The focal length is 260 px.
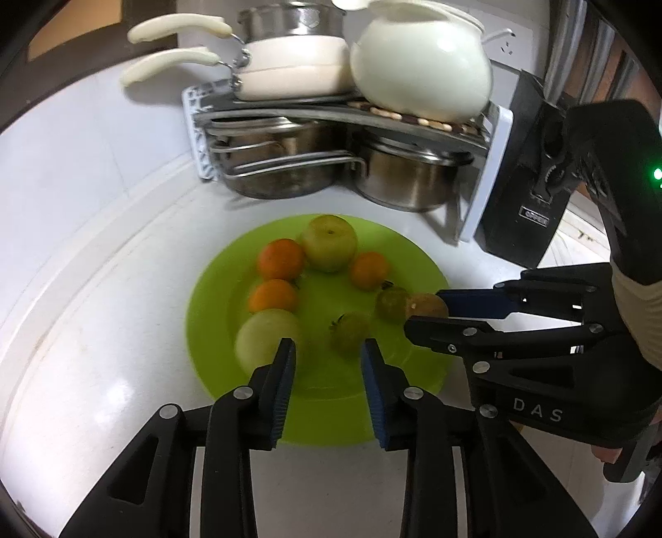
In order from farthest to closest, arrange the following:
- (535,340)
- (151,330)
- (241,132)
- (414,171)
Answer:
(414,171)
(241,132)
(151,330)
(535,340)

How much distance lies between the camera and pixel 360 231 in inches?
10.15

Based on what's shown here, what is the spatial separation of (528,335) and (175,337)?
24.1cm

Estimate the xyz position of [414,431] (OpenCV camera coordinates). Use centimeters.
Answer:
(2.6, 4.5, 6.3)

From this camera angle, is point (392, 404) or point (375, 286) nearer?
point (392, 404)

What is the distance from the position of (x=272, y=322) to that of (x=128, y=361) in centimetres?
15.4

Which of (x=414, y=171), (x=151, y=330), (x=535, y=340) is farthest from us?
(x=414, y=171)

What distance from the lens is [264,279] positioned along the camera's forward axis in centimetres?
20.4

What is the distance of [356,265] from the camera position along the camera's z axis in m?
0.207

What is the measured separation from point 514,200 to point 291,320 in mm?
262

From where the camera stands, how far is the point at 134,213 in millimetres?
272

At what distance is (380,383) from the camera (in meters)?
0.086

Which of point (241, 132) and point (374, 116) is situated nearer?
point (374, 116)

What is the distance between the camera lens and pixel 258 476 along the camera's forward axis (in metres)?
0.124

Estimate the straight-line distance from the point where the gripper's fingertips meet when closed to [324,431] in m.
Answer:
0.055

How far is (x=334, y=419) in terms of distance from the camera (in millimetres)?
140

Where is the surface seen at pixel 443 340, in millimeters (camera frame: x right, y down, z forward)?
(58, 30, 117)

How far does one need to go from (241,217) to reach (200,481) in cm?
28.7

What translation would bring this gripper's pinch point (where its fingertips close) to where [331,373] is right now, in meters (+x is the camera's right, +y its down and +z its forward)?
(0.002, 0.031, 0.040)

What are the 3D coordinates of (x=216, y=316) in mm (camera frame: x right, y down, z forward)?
(-90, 29, 189)

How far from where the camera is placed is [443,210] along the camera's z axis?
1.069ft

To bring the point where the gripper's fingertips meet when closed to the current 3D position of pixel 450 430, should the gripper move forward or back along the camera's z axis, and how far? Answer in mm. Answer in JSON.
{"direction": "back", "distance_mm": 68}

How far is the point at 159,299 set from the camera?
0.215 meters

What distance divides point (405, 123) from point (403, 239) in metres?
0.116

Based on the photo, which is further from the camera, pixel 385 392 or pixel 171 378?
pixel 171 378

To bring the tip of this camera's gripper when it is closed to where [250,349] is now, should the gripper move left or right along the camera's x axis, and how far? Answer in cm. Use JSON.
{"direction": "left", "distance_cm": 4.6}

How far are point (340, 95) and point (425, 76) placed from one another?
0.121 meters
